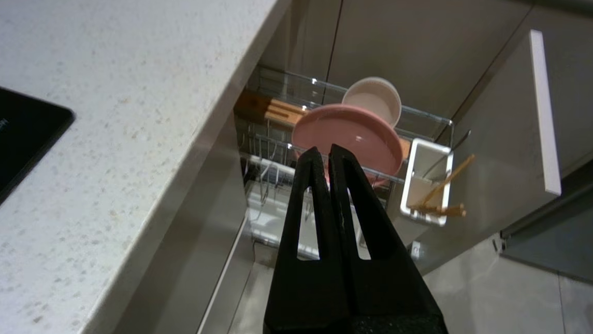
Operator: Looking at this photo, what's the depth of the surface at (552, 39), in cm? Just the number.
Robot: 59.1
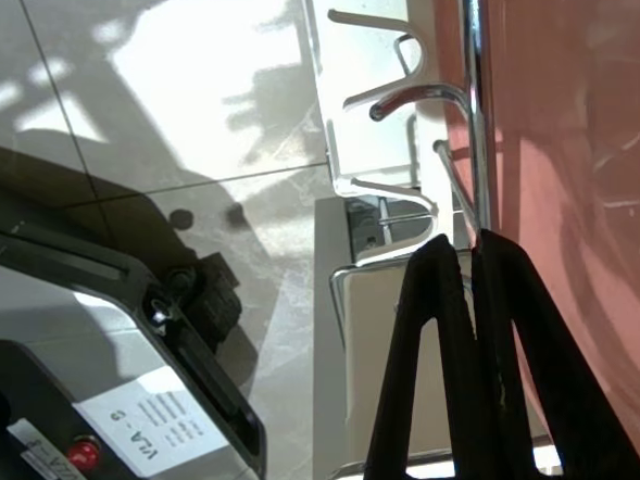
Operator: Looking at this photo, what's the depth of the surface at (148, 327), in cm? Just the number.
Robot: 59.9
